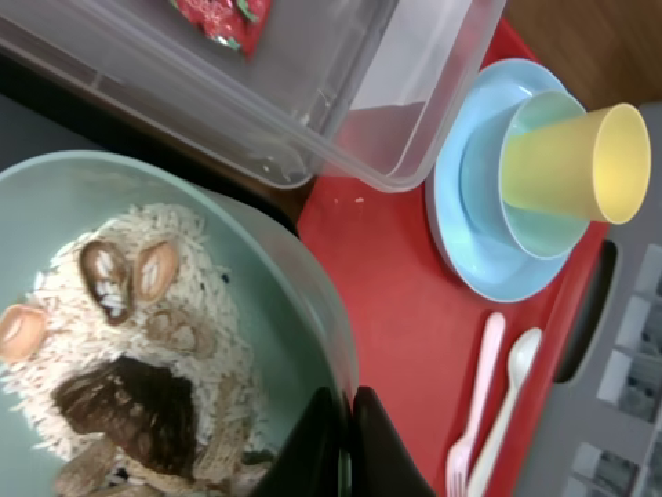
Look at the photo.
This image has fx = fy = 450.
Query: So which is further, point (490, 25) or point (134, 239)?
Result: point (490, 25)
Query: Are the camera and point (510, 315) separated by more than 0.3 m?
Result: yes
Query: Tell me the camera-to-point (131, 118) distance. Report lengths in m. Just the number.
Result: 0.222
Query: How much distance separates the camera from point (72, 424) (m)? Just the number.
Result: 0.128
